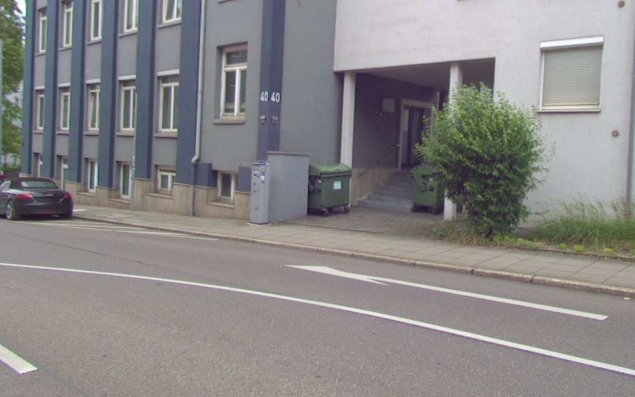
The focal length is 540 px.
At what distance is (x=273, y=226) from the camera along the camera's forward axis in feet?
47.2

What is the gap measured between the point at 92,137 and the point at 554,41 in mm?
18823

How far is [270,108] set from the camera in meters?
15.0

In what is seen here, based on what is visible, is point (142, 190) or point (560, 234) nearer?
point (560, 234)

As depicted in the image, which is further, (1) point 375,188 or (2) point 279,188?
(1) point 375,188

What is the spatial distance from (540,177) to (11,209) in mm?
15694

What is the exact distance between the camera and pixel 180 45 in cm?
1816

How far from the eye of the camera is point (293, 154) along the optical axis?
1483 centimetres

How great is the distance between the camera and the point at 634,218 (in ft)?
32.2

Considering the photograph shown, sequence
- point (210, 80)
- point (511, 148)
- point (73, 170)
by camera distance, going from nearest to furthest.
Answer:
point (511, 148) < point (210, 80) < point (73, 170)

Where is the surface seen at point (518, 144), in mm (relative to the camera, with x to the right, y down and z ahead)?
(3933, -1017, 10216)

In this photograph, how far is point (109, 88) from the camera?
2156 cm

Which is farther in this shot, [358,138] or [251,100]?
[358,138]

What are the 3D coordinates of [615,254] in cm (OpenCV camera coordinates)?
(509, 94, 896)

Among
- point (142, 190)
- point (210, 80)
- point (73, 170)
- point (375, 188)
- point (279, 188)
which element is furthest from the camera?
point (73, 170)

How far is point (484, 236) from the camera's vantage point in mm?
10712

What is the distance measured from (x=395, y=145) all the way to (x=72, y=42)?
610 inches

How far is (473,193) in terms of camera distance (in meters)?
10.7

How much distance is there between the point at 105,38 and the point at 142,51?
3.08m

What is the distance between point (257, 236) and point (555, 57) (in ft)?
26.6

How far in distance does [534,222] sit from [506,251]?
1123mm

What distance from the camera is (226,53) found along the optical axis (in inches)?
675

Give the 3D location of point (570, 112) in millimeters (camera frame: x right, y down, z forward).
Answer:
(5725, -1888, 11723)
